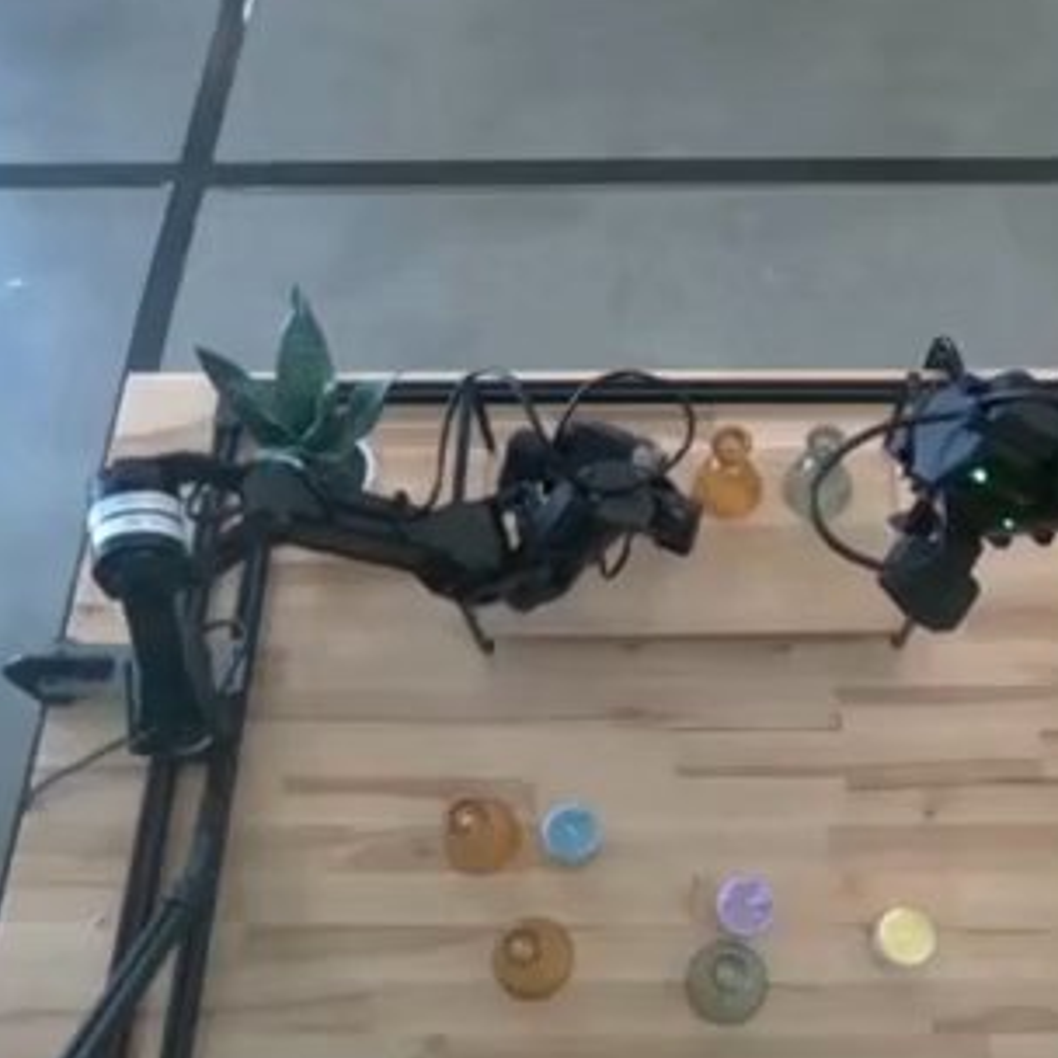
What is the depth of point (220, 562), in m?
0.72
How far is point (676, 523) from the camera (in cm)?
95.7
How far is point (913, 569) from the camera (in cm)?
72.0
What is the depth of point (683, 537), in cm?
96.3
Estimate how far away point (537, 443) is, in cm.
98.4
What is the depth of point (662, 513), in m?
0.96
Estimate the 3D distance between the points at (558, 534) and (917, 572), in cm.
28.5
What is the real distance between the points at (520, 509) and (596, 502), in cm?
7.0
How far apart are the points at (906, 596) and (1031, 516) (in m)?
0.10
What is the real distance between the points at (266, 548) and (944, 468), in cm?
43.9
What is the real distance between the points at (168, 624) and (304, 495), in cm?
16.3
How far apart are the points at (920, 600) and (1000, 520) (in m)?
0.07
